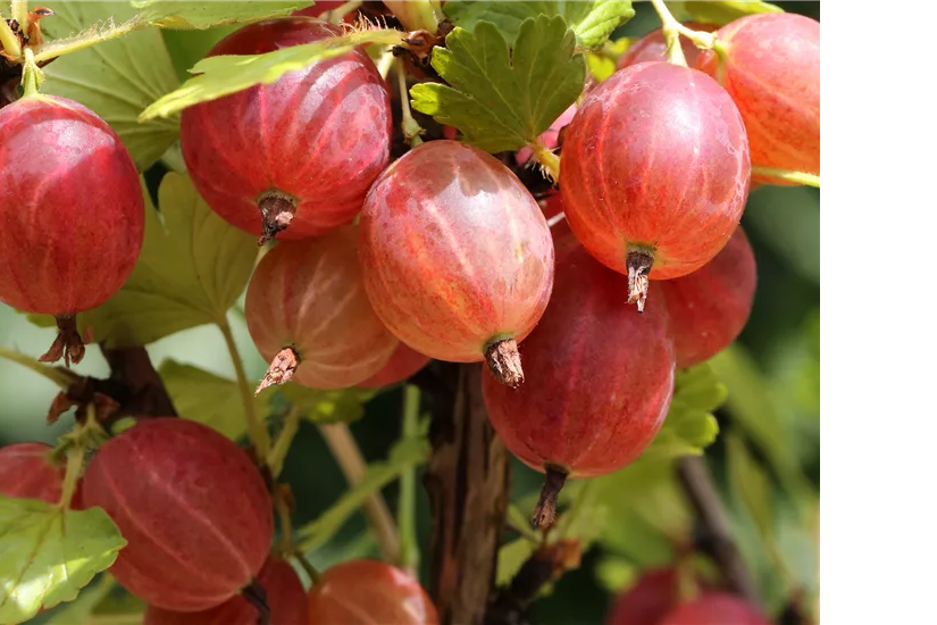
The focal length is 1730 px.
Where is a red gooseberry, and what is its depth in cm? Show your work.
Location: (585, 382)
Opposite edges: (542, 527), (616, 276)
Size in the image = √((616 − 542)² + (527 − 276)²) = 262 px
Real size ≈ 2.6 cm
Depth = focal length × real size ÷ size in the image = 1730 × 2.6 ÷ 262 = 17.2 cm
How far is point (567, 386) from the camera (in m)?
0.170
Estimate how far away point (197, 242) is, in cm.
19.6
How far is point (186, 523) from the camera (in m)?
0.176
